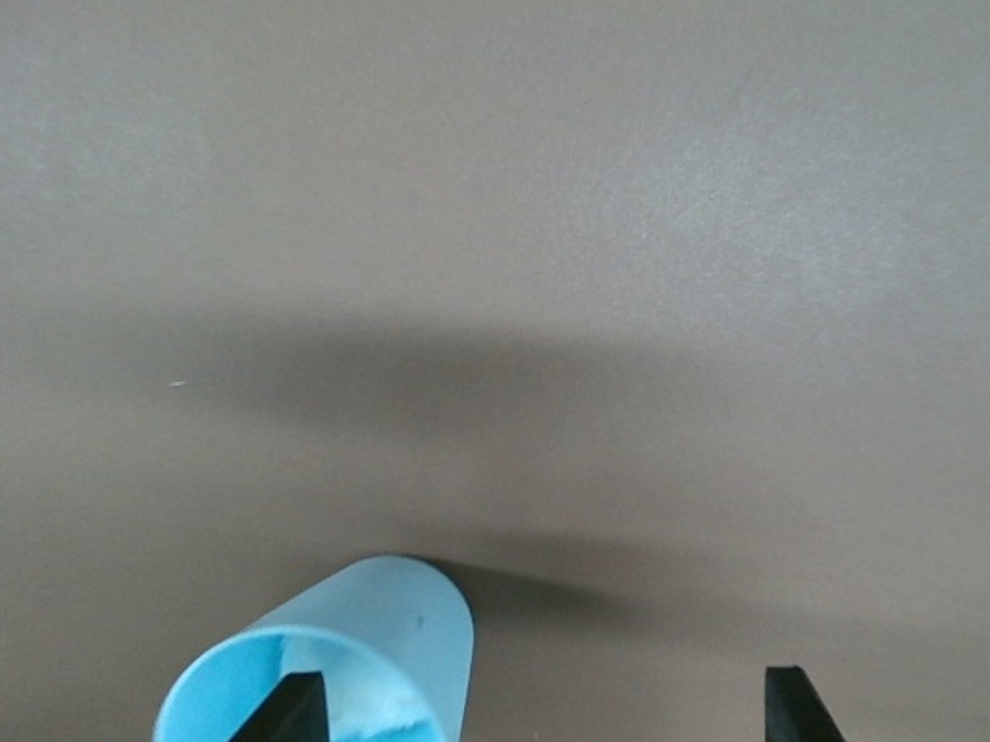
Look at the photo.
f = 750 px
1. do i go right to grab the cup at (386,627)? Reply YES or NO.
NO
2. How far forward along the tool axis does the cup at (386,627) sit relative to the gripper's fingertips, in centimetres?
3.9 centimetres
